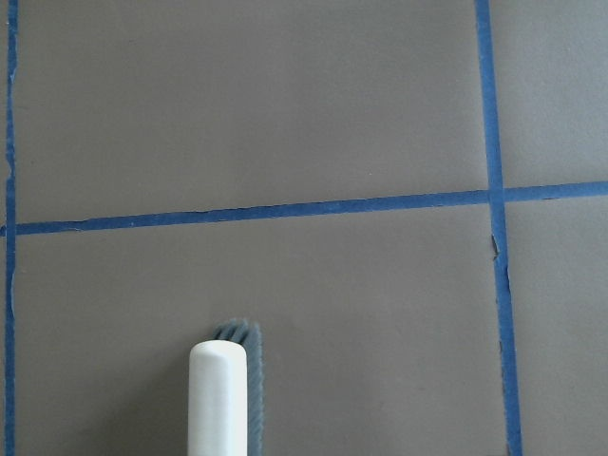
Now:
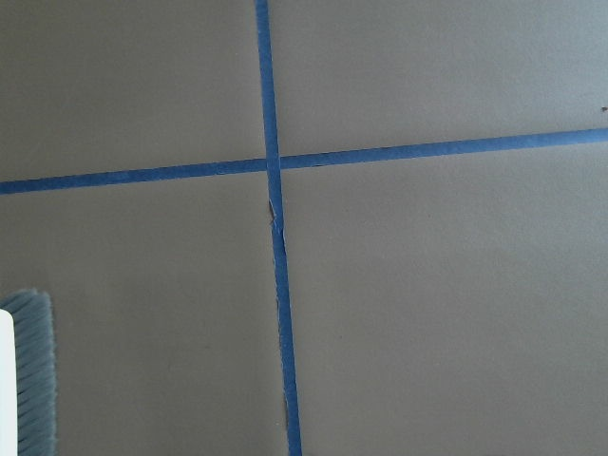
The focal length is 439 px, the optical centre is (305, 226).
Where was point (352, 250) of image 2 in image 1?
[587, 291]
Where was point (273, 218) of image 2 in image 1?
[496, 253]
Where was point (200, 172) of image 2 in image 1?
[417, 203]
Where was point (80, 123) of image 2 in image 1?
[291, 152]
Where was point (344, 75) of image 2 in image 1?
[577, 102]
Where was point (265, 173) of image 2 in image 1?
[487, 205]
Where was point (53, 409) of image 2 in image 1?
[260, 442]
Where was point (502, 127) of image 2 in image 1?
out of view
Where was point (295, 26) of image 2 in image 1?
[522, 50]
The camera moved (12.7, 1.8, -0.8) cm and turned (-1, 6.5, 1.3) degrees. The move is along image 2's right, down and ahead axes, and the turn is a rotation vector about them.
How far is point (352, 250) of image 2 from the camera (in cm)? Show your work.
Match in image 1: (587, 291)
Lens distortion: small
Without the rotation = (587, 291) rotated by (1, -6.5, -1.3) degrees = (522, 274)
Disparity in x = 522 − 352 = 170 px
Pixels from centre = 522 − 305 = 217 px
Depth = (focal length × move right − pixels from centre × move ahead) / disparity = (439 × 12.7 − 217 × (-0.8)) / 170 = (5575.3 − (-173.6)) / 170 = 5748.9 / 170 = 33.8 cm
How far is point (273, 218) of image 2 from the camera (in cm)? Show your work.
Match in image 1: (496, 253)
Lens distortion: small
Without the rotation = (496, 253) rotated by (1, -6.5, -1.3) degrees = (440, 241)
Disparity in x = 440 − 273 = 167 px
Pixels from centre = 440 − 305 = 135 px
Depth = (focal length × move right − pixels from centre × move ahead) / disparity = (439 × 12.7 − 135 × (-0.8)) / 167 = (5575.3 − (-108)) / 167 = 5683.3 / 167 = 34.0 cm
